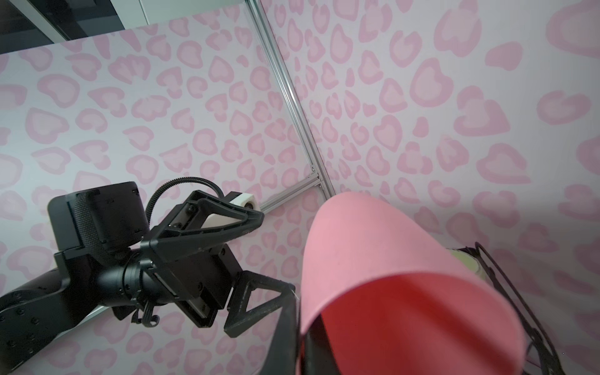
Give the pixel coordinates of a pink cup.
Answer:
[389,259]

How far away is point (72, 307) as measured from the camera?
7.83 inches

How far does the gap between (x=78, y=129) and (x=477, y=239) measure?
890 mm

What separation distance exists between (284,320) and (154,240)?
0.130m

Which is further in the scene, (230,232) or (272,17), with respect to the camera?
(272,17)

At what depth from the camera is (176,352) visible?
1.905 feet

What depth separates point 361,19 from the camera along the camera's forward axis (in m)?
0.410

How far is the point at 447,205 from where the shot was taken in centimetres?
41.5

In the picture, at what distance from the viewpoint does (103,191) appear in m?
0.208

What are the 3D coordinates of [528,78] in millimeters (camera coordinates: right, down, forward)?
(286, -129, 260)

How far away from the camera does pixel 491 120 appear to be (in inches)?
12.07

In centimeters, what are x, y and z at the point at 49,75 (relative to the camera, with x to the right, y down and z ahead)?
(-56.7, -24.2, 47.7)

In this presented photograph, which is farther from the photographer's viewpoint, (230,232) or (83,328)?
(83,328)

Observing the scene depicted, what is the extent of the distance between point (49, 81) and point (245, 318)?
2.219 feet

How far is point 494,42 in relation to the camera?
27.3 centimetres

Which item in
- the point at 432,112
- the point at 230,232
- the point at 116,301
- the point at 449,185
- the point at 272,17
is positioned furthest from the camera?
the point at 272,17

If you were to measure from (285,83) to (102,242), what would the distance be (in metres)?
0.611

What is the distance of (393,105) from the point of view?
0.426 metres
